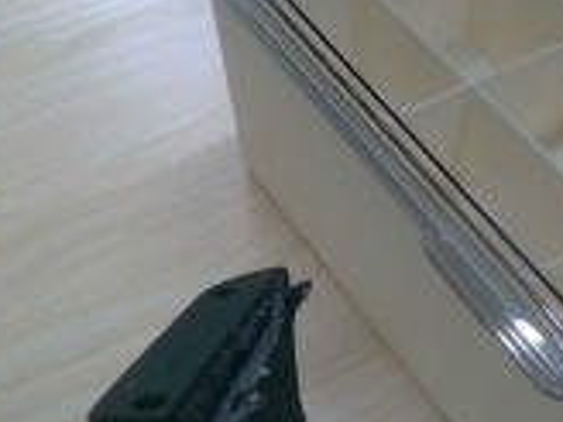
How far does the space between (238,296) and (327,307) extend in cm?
14.1

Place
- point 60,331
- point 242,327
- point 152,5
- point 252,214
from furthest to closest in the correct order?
point 152,5 > point 252,214 > point 60,331 > point 242,327

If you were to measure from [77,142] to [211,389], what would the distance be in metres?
0.21

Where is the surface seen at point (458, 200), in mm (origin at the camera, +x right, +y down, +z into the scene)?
(37, -2, 152)

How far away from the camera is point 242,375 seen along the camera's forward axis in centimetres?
8.4

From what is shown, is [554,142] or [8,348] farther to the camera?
[554,142]

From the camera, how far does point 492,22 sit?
0.28m

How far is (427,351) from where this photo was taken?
0.19 metres

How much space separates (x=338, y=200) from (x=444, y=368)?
0.171ft

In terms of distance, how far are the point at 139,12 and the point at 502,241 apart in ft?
0.70

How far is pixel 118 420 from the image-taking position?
71 millimetres

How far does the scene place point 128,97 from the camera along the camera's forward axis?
28.9 centimetres

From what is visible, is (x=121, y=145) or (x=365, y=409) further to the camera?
(x=121, y=145)

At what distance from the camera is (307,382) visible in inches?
8.53

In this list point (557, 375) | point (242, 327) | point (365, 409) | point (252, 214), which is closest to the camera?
point (242, 327)

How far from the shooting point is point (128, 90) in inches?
11.46

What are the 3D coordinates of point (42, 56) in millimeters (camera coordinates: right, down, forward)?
(-83, -55, 302)

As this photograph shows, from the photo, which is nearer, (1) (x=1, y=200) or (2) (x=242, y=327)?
(2) (x=242, y=327)

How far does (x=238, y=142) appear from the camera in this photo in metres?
0.28

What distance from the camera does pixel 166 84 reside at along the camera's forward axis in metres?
0.29

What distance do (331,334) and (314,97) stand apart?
7.9 cm

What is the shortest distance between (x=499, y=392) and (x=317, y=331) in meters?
0.08

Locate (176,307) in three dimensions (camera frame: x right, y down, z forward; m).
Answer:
(-0.030, 0.029, 0.235)
